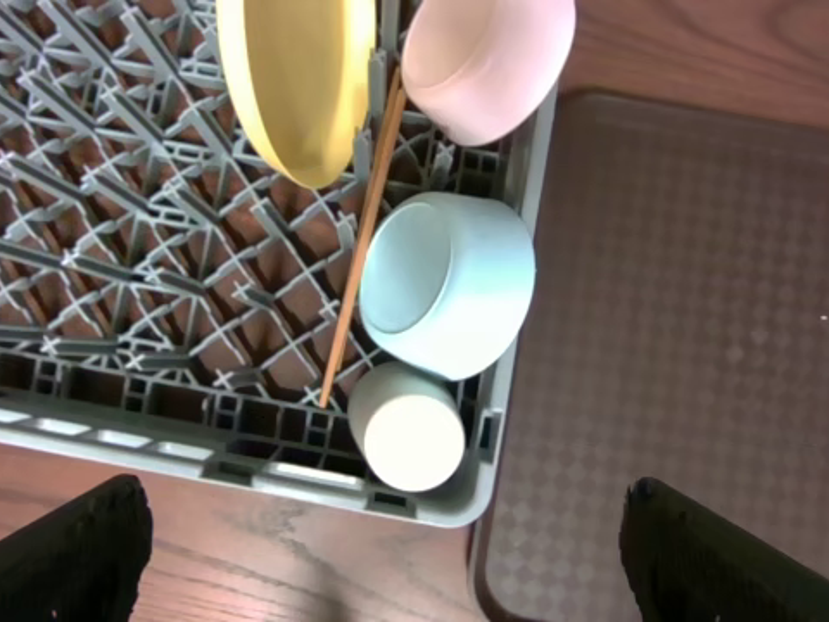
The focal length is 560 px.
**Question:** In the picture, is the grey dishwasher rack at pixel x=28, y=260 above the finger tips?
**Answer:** Yes.

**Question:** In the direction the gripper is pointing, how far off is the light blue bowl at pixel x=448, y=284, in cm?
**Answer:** Looks like 20.8 cm.

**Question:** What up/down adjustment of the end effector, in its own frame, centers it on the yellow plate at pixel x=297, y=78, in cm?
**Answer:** The up/down move of the end effector in its own frame that lines it up with the yellow plate at pixel x=297, y=78 is 4.9 cm up.

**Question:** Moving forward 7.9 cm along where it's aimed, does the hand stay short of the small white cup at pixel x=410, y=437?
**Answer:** Yes

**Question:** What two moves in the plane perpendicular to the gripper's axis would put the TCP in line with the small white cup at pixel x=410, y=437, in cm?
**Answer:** The alignment correction needed for the small white cup at pixel x=410, y=437 in the end effector's frame is 1.8 cm to the right and 13.1 cm down.

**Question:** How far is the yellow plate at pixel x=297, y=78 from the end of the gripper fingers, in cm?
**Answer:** 32.0 cm.

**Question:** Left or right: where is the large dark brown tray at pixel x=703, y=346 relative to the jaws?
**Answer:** My answer: right.

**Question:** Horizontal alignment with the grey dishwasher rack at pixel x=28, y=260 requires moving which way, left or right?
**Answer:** I'd say left.

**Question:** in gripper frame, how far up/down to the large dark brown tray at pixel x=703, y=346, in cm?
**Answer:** It's 13.8 cm down in the gripper's frame.

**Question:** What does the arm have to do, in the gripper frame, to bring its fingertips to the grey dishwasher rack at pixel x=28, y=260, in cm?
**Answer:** Move the gripper 25.7 cm to the left, 7.3 cm down and 31.1 cm forward.

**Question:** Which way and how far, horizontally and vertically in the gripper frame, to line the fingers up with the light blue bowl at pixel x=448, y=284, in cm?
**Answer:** To center the light blue bowl at pixel x=448, y=284 on the tool axis, the gripper moves 3.7 cm to the right and 4.8 cm down.

